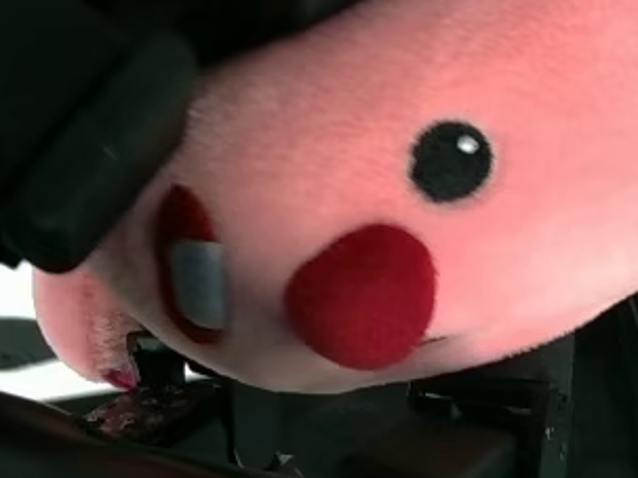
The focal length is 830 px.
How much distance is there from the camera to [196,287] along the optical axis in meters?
0.091

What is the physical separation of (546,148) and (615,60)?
1.2 centimetres

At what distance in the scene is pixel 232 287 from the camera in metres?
0.090

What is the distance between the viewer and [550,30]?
86 millimetres

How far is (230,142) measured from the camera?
85mm

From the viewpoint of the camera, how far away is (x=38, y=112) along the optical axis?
6.9 cm

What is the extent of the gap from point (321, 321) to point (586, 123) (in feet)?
0.115

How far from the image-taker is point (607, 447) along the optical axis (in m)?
0.681

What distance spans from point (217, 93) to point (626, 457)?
26.77 inches

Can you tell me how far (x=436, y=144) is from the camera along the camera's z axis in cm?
8.6

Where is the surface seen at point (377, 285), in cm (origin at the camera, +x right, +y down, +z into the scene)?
(0.6, 0.5, 8.5)

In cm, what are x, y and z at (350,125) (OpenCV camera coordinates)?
(0.3, -1.2, 8.7)

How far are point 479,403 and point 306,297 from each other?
2.03 inches

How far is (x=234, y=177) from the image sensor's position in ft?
0.280

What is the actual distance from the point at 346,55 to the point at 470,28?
0.013 meters

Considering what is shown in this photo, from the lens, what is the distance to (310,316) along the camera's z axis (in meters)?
0.087

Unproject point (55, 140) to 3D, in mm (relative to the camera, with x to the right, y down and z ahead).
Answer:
(-20, -8, 69)
